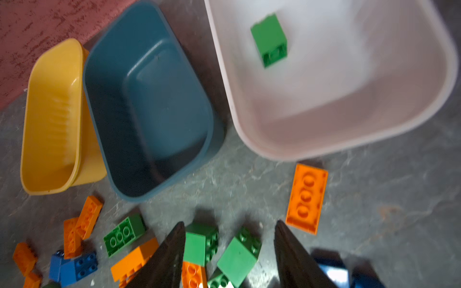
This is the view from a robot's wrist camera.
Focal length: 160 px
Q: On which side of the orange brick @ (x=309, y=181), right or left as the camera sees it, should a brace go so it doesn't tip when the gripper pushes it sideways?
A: Right
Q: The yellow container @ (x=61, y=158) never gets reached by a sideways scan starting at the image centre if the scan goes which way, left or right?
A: Right
